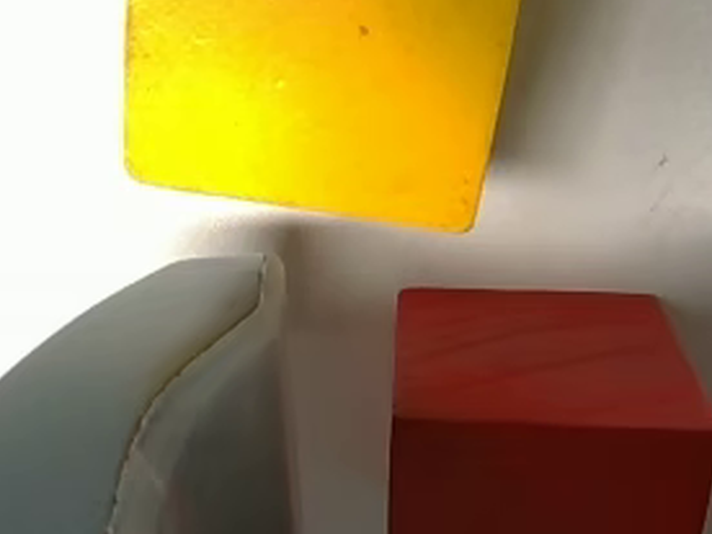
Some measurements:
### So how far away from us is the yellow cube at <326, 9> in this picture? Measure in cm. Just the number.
10.7

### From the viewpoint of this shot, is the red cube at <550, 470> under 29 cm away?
Yes.

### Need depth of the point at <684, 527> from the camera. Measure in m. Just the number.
0.119

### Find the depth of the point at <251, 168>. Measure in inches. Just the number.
4.5

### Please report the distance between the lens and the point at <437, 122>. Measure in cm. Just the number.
11.0

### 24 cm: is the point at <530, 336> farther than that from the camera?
No.

